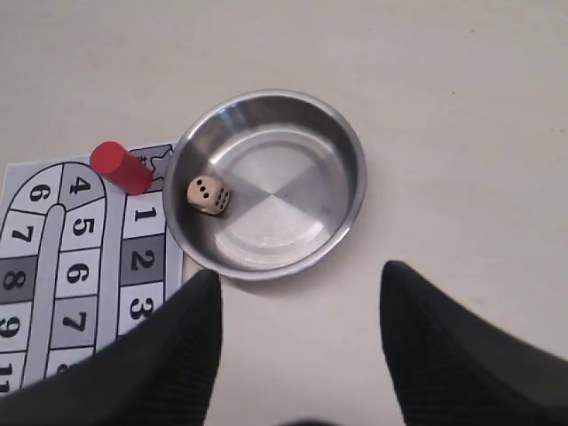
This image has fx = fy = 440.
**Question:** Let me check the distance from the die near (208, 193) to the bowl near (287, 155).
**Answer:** approx. 3.4 inches

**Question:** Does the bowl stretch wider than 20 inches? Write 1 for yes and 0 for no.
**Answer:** 0

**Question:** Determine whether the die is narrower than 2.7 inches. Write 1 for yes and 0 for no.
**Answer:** 1

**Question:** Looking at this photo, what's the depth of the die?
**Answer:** approx. 15.5 inches

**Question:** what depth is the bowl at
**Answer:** approx. 16.7 inches

